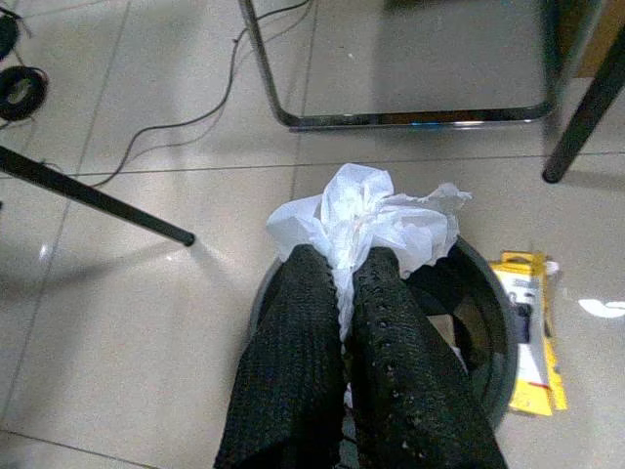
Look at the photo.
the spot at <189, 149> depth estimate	89.2 centimetres.
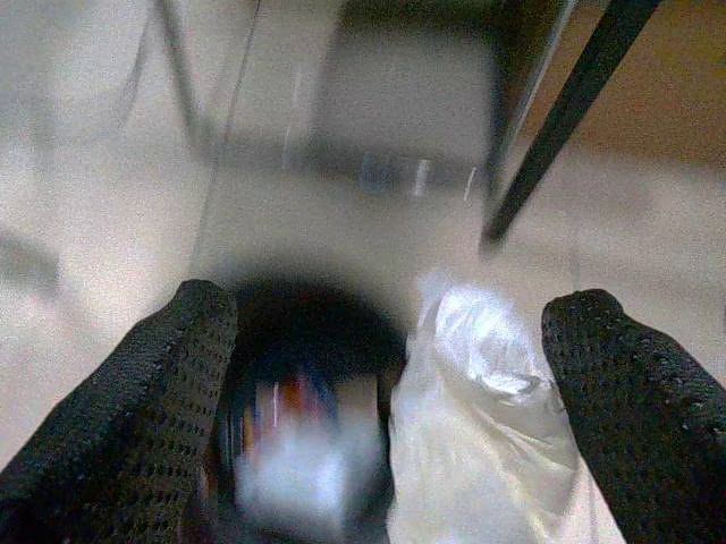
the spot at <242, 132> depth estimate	78.5 centimetres.
